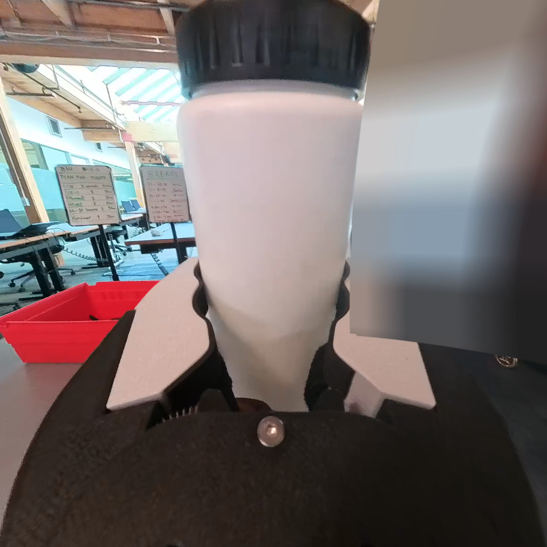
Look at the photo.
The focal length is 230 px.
Relative to the camera, the whiteboards at <89, 194> sits at a depth of 51.0 inches.
The bottle at <269, 213> has a depth from the camera of 2.9 inches.
Comparing the red bin at <59, 322> with the black ribbed cap at <272, 44>, the object at greater depth is the red bin.
Between the red bin at <59, 322> and the point at <45, 281>, the distance is 124.0 inches.
